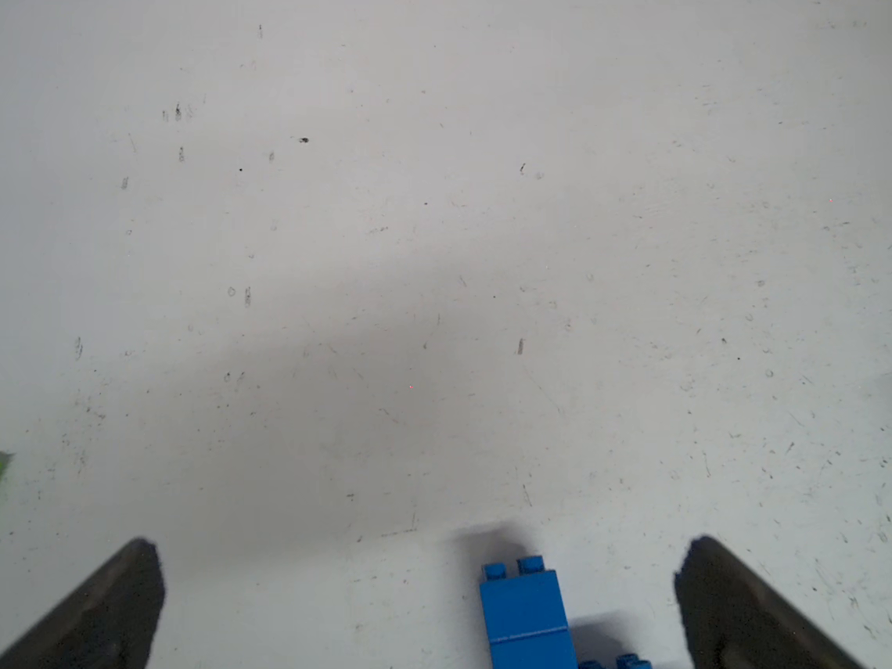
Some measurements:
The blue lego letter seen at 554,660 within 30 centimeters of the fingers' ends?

yes

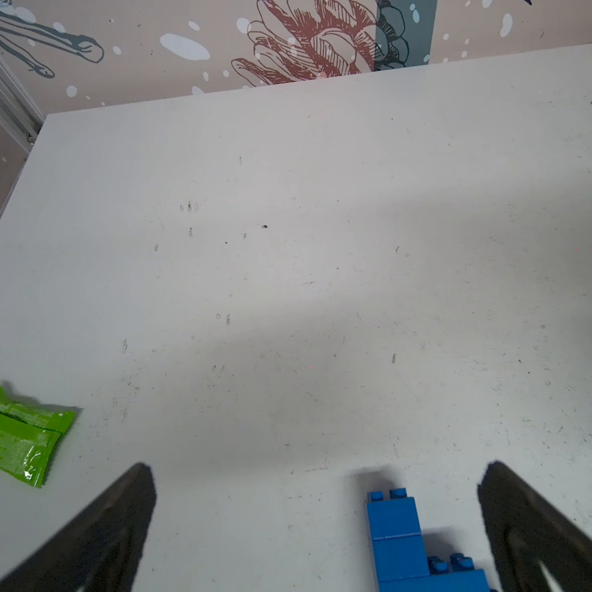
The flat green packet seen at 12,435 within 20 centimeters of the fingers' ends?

no

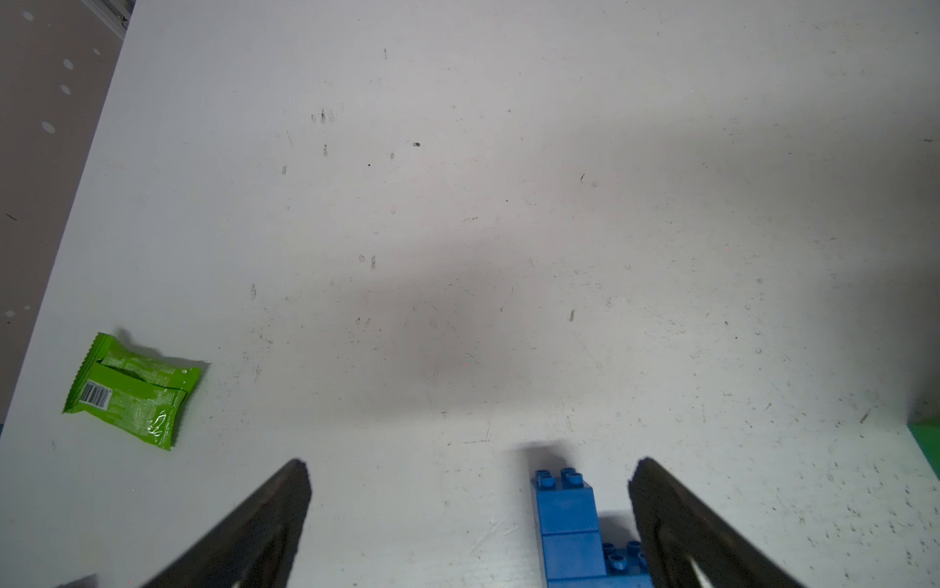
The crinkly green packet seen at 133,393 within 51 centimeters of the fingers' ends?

yes

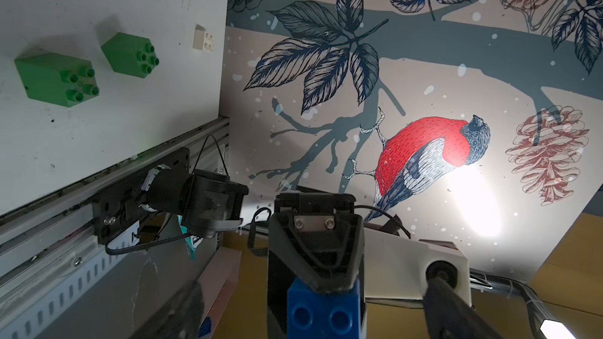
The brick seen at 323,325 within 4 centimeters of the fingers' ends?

yes

